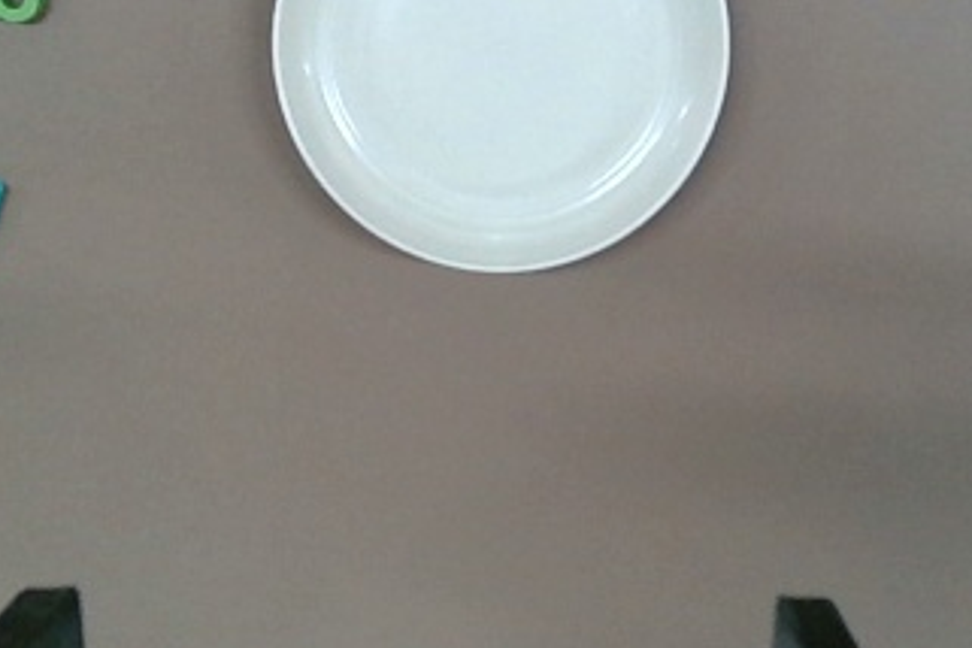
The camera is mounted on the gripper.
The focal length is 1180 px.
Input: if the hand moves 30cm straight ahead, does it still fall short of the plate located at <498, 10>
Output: Yes
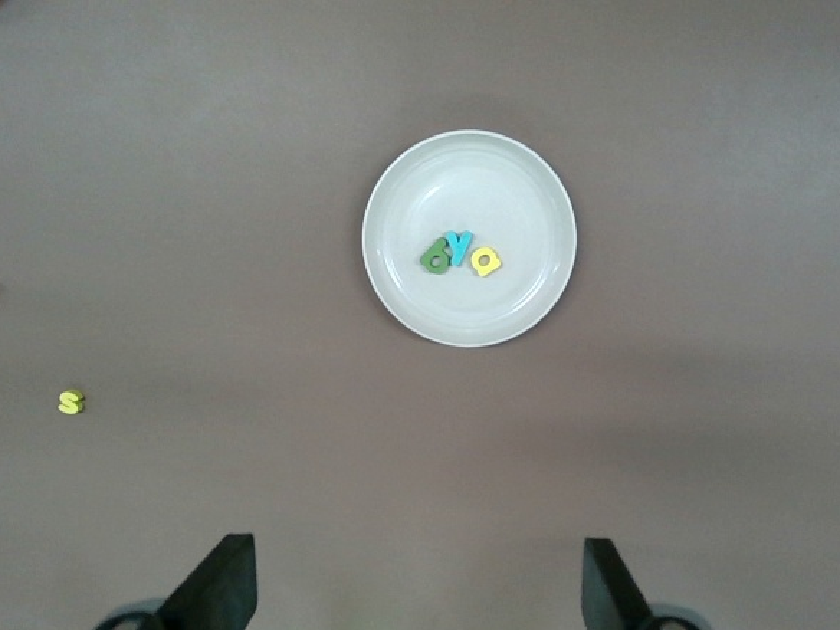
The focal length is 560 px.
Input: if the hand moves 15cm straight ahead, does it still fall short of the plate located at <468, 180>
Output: Yes
